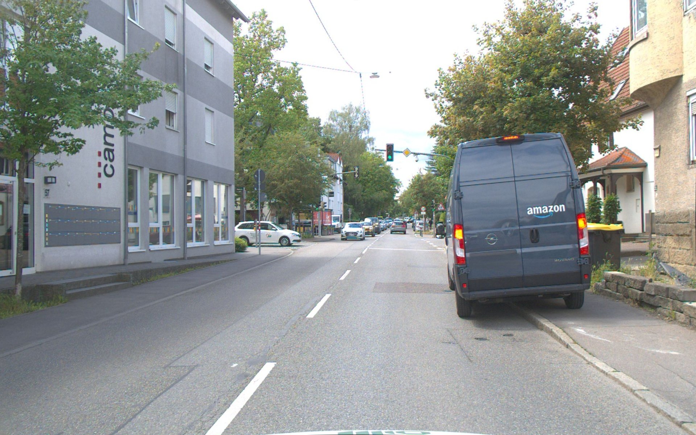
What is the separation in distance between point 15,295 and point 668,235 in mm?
14469

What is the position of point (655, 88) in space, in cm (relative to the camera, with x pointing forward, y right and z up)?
(1415, 731, 289)

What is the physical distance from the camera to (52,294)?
11810mm

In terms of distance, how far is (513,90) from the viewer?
2047 cm

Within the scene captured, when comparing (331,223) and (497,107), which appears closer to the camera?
(497,107)

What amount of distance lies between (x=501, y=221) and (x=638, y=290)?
2.68m

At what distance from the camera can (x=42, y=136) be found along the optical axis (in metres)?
11.2

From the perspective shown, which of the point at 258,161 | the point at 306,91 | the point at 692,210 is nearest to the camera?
the point at 692,210

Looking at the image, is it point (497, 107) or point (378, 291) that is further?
point (497, 107)

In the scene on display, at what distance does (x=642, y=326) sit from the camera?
25.8ft

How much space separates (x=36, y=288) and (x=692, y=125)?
14460mm

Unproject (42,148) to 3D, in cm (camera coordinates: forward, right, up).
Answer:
(1131, -602, 120)

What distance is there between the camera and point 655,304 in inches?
354

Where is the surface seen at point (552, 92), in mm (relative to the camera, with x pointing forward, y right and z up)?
(20179, 6859, 3987)

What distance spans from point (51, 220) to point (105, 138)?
132 inches

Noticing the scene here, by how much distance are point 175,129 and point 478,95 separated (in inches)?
441

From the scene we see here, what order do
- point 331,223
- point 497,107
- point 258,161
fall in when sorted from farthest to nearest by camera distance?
point 331,223 > point 258,161 > point 497,107

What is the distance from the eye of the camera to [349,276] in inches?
663

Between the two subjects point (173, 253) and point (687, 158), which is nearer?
point (687, 158)

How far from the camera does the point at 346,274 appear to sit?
17221 mm

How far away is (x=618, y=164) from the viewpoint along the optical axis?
2674 centimetres

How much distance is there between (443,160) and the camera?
118ft

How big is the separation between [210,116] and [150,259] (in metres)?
7.91
